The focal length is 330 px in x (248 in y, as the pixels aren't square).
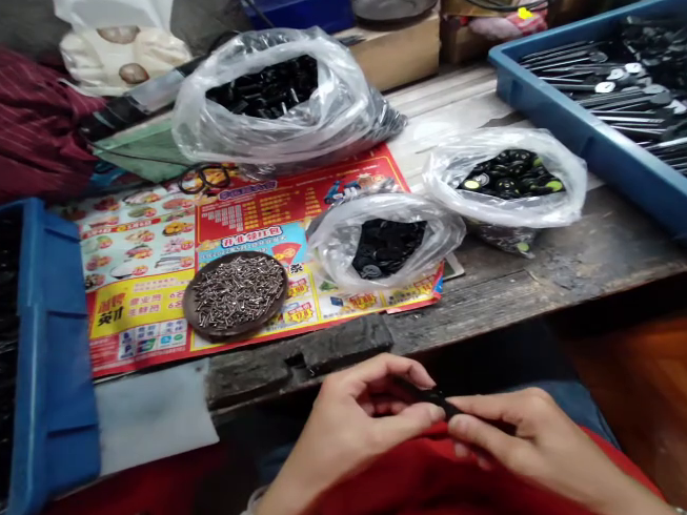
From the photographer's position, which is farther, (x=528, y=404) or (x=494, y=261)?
(x=494, y=261)

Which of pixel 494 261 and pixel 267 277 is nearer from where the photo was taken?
pixel 494 261

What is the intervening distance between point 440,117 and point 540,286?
0.336 m

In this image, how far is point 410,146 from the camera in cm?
42.7

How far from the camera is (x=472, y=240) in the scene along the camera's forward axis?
35.2 cm

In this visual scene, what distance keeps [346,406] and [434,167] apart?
0.276 metres

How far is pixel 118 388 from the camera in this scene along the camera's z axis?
1.261ft

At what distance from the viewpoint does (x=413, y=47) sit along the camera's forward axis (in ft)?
1.358

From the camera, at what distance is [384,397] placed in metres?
0.293

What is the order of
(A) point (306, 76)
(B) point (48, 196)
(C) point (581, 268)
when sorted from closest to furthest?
(C) point (581, 268) → (A) point (306, 76) → (B) point (48, 196)

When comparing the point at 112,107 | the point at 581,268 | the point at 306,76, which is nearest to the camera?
the point at 581,268

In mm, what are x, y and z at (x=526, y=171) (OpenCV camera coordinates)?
(179, -111, 299)

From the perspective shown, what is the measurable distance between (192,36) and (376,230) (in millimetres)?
472

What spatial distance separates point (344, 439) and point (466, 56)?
649 mm

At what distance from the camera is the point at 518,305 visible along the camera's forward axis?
312 mm

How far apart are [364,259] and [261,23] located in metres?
0.400

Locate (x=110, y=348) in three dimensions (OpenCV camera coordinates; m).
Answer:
(-0.256, 0.130, 0.410)

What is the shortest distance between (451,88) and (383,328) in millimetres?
464

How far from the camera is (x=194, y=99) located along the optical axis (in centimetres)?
33.3

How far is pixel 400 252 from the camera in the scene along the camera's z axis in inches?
13.84

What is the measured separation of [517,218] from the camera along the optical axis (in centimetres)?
28.5

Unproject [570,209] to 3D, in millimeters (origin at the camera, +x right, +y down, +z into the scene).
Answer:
(207, -58, 281)

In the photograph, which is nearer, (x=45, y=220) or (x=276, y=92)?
(x=276, y=92)
